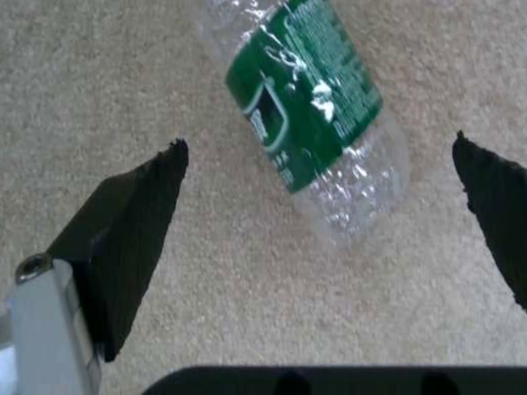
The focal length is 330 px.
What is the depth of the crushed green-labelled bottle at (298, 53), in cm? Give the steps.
Physical size ≈ 5.9 cm
Opposite edges: (230, 91), (344, 29)
Size in the image = √((344 − 230)² + (91 − 29)²) = 130 px
Depth = focal length × physical size ÷ size in the image = 330 × 5.9 ÷ 130 = 15.0 cm
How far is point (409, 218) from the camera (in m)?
0.218
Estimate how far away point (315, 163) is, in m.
0.156
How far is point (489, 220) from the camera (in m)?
0.104
